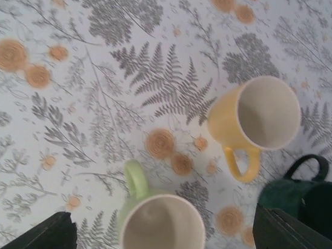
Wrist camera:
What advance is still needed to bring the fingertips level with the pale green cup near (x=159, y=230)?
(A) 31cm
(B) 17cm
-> B
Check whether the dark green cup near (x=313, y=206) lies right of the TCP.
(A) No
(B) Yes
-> B
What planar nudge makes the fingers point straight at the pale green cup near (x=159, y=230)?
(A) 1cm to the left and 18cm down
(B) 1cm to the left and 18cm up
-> A
